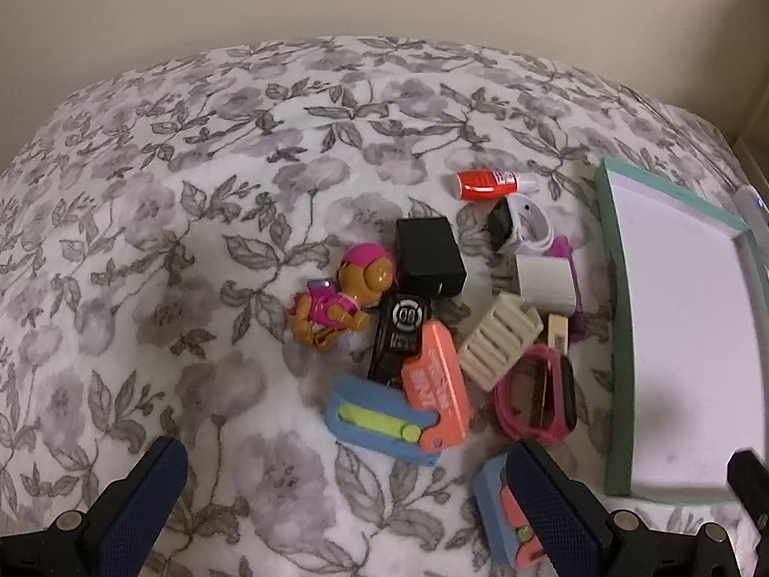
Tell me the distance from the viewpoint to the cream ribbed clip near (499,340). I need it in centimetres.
Estimated at 20 centimetres.
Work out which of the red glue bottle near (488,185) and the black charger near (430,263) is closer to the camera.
Should be the black charger.
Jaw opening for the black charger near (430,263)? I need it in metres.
Looks like 0.04 metres.
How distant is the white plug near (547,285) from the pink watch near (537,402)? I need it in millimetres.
roughly 76 millimetres
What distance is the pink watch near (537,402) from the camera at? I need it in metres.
The camera is 0.22 metres from the pink watch near (537,402).
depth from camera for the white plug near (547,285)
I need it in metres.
Somewhere near 0.22 metres.
